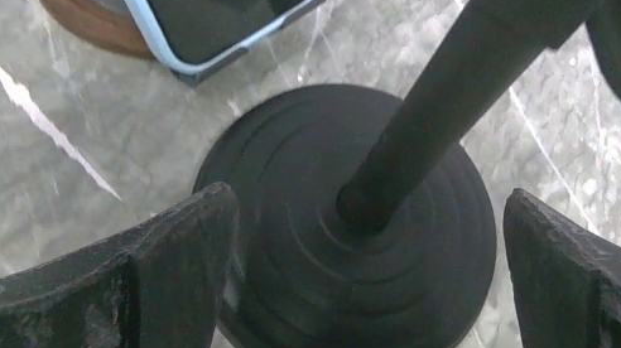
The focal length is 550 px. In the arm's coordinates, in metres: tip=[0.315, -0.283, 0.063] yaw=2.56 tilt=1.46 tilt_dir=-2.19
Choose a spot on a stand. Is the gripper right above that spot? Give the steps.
Stand: pixel (364, 255)
Where the gripper would land: (368, 199)
Gap right in the image ≈ 0.011 m
Gap up in the image ≈ -0.001 m
Image right, in the arm's axes = (cos(yaw), sin(yaw)) = (cos(2.56), sin(2.56)) = (-0.836, 0.549)
Image up, in the arm's axes = (-sin(yaw), cos(yaw)) = (-0.549, -0.836)
Move = gap right × image right + gap up × image up = 0.011 × (-0.836, 0.549) + (-0.001) × (-0.549, -0.836) = (-0.009, 0.007) m
Goal = tip + move = (0.315, -0.283) + (-0.009, 0.007) = (0.306, -0.276) m
Distance to move = √((-0.009)² + 0.007²) = 0.011 m
Lined up (within 0.02 m)? 0.011 < 0.02, so yes
